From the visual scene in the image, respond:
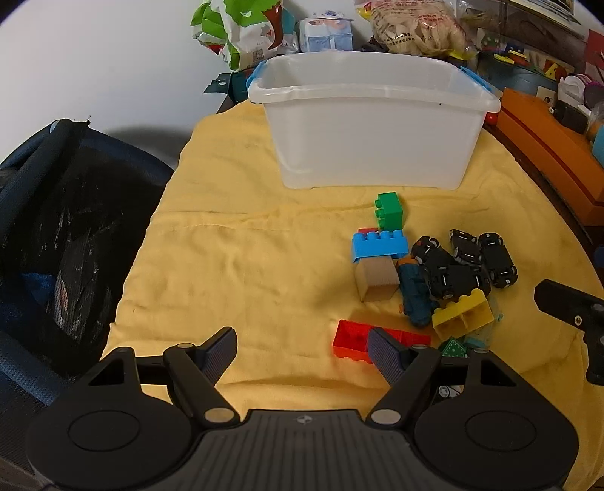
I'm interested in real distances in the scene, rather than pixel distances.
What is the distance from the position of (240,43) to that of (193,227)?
0.430 meters

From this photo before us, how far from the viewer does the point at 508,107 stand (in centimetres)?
39.7

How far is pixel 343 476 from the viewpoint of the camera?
1.65 inches

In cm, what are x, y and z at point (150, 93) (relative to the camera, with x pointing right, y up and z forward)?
(-46.3, 54.2, 65.3)

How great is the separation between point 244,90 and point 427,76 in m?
0.392

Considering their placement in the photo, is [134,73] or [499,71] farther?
[134,73]

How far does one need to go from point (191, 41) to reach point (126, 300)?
0.728m

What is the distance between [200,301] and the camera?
260mm

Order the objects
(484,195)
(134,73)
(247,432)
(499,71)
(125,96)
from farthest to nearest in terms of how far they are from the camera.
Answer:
(125,96) > (134,73) > (499,71) > (484,195) > (247,432)

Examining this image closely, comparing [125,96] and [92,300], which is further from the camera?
[125,96]

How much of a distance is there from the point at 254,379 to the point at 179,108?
2.792 ft

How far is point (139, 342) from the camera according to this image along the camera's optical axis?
0.233 m

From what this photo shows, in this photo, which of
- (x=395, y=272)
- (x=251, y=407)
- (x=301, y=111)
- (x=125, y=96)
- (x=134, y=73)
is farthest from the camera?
(x=125, y=96)

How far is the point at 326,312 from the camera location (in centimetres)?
24.2

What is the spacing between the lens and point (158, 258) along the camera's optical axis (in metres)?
0.298

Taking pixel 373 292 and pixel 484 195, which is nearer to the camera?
pixel 373 292

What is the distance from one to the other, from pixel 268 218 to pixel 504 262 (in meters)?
0.262

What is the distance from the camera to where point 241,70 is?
18.99 inches

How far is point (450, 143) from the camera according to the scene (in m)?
0.265

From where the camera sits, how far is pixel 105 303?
0.468 metres

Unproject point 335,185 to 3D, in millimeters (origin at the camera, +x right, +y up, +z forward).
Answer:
(44, 104, 340)

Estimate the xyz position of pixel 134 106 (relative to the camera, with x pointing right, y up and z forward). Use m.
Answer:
(-0.532, 0.523, 0.679)

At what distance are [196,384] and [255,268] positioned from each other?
0.683 feet
